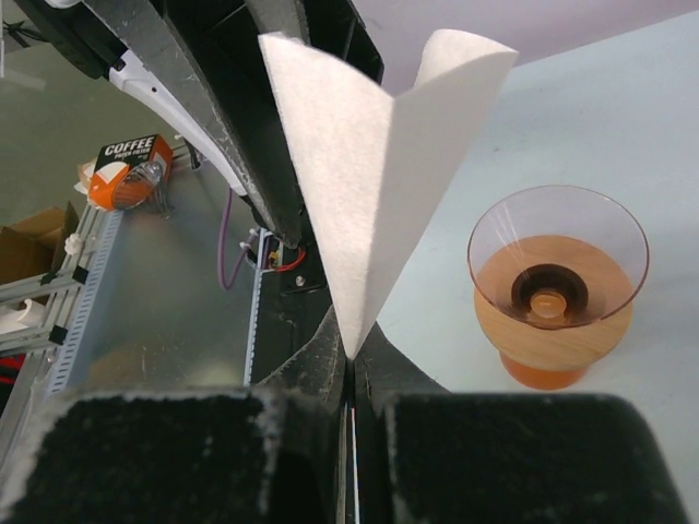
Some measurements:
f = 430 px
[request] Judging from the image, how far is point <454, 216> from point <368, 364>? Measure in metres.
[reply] 0.528
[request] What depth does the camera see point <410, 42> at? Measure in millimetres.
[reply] 720
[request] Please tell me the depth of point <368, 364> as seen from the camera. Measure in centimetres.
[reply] 9.2
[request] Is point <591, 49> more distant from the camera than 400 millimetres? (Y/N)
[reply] Y.
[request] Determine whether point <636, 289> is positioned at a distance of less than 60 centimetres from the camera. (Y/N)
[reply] Y.
